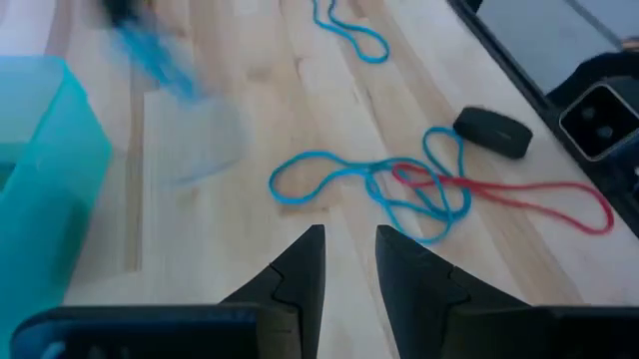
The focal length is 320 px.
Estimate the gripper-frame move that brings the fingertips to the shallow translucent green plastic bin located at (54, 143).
15.7 cm left, then 1.6 cm up, then 7.5 cm forward
